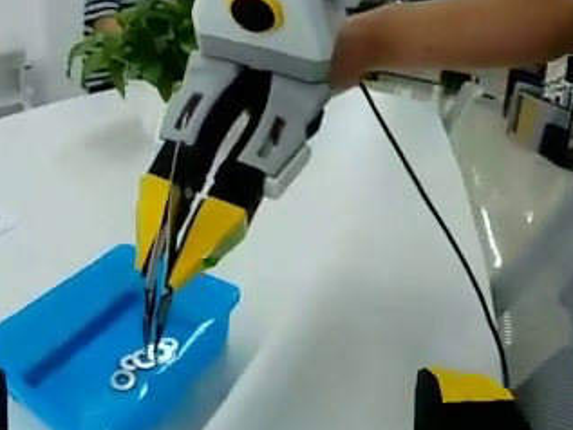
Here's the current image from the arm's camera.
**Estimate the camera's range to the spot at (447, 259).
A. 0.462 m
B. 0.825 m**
A

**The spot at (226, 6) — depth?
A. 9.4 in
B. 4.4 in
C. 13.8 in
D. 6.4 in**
D

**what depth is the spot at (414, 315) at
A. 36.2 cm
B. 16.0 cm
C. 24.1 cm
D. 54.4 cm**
A

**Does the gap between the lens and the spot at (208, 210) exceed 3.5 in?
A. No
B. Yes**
B

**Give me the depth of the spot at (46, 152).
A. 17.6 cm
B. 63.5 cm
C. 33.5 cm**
B

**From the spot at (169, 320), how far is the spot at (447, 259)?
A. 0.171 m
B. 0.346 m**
B

